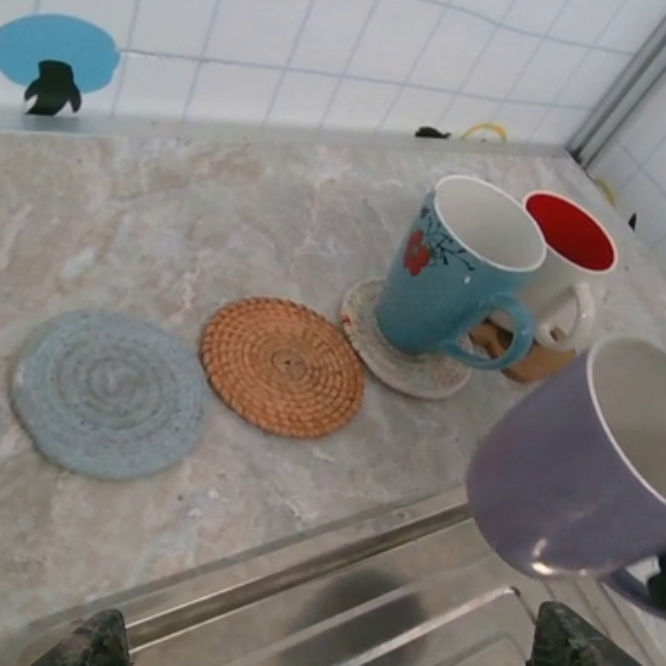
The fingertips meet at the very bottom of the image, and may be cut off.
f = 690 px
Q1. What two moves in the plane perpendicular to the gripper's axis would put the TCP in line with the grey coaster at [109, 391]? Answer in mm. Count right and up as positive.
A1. [-117, -91]

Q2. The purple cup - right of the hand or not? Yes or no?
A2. yes

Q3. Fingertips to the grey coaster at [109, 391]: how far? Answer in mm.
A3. 303

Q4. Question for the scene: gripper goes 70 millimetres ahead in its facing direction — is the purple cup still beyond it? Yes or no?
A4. yes

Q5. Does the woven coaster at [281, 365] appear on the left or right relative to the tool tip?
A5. left

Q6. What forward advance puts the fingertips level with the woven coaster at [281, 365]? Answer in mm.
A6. 326

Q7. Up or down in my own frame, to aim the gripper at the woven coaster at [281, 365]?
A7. down

